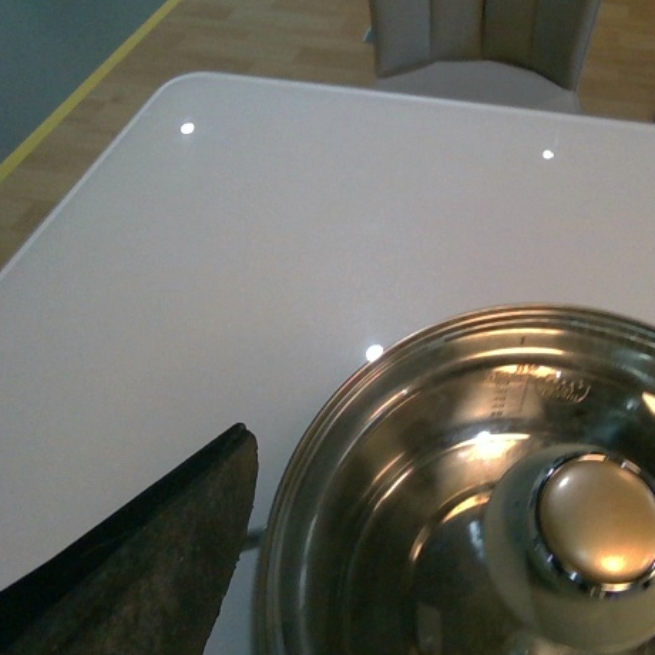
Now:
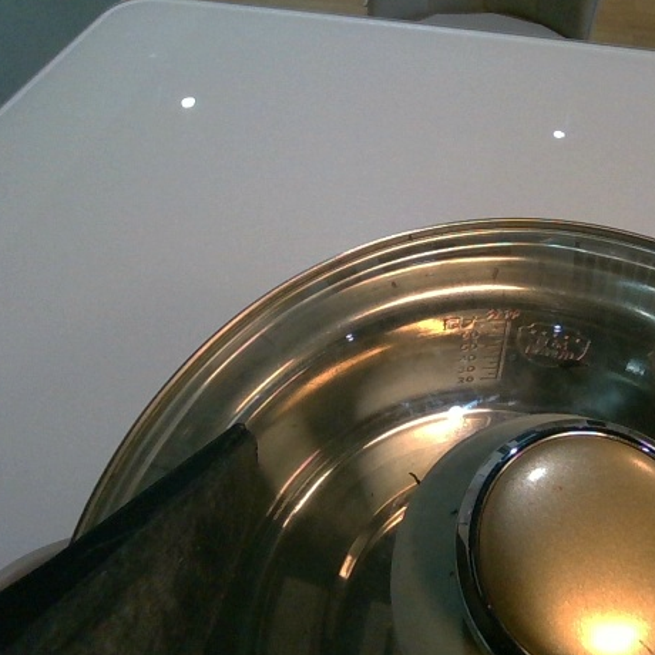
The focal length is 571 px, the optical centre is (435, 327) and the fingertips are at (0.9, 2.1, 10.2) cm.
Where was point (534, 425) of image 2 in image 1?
[562, 453]
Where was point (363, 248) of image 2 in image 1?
[433, 326]
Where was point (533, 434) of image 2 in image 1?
[562, 458]
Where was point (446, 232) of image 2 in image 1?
[488, 314]
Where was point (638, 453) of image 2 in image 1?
[621, 469]
